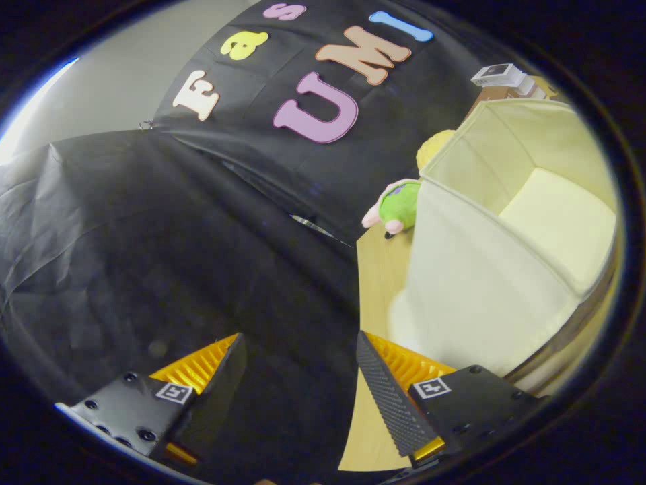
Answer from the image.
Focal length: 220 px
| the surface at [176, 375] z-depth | 7 cm |
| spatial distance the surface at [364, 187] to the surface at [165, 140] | 93 cm |
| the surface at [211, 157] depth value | 82 cm |
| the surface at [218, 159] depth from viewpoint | 83 cm |
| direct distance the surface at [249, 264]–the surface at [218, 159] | 59 cm |
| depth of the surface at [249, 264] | 61 cm |
